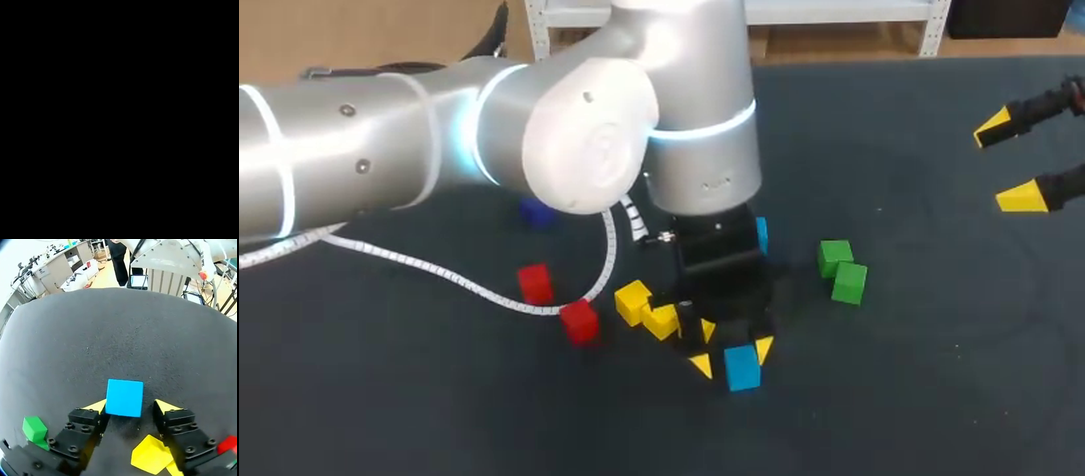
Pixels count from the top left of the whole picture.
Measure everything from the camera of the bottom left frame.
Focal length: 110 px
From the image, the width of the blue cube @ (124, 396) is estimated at 32 mm.
